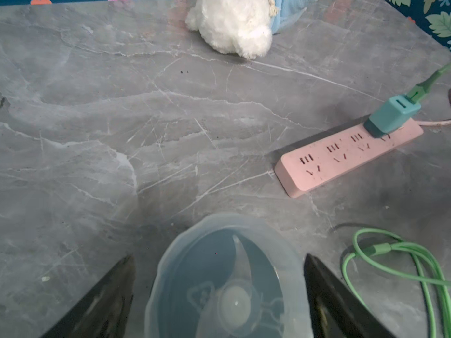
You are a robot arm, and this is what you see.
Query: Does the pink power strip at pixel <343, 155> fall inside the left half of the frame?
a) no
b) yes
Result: a)
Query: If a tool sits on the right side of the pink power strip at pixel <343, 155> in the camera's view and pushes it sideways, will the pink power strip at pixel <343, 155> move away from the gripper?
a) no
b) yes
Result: a)
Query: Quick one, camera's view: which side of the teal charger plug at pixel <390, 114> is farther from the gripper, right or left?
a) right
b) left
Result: a)
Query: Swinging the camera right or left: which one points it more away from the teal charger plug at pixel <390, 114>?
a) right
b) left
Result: b)
